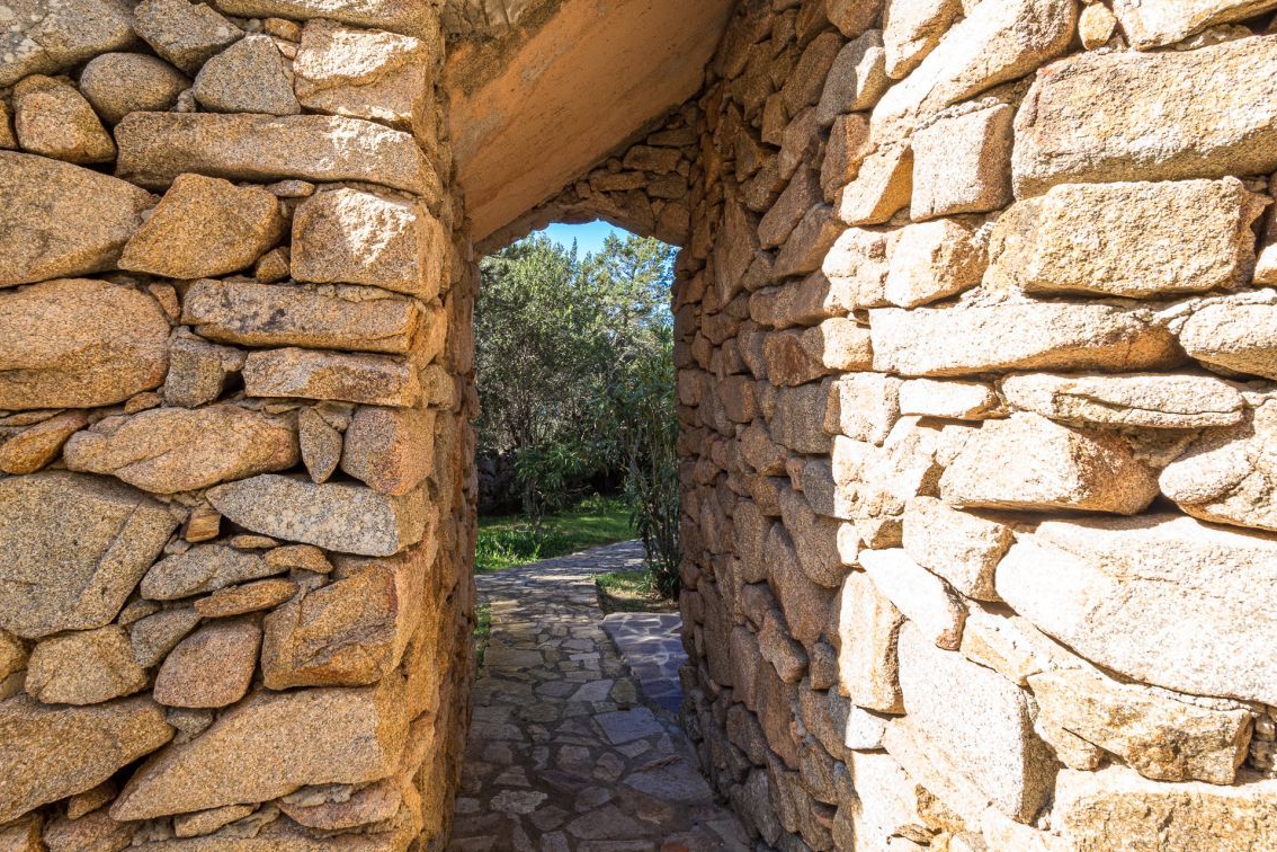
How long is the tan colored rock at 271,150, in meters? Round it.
My estimate is 0.5m.
